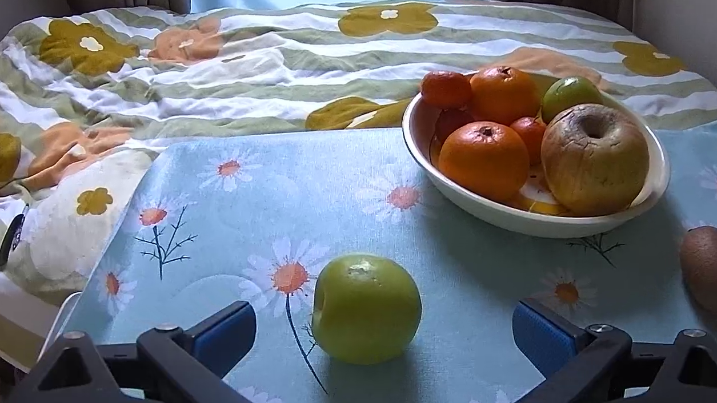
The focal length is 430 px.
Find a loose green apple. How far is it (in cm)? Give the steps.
Location: (367, 307)
Edges: (360, 365), (374, 255)
Apparent span = √((374 − 360)² + (365 − 255)²) = 111 px
Physical span ≈ 5.1 cm
Distance from the camera = focal length × physical span ÷ apparent span = 430 × 5.1 ÷ 111 = 19.8 cm
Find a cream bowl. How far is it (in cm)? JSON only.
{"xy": [656, 181], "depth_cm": 24.9}
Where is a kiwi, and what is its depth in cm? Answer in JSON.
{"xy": [716, 270], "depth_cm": 19.1}
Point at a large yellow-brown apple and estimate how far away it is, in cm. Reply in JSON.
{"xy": [595, 158], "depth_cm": 22.3}
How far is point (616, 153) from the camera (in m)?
0.22
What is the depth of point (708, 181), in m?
0.29
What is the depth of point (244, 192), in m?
0.31
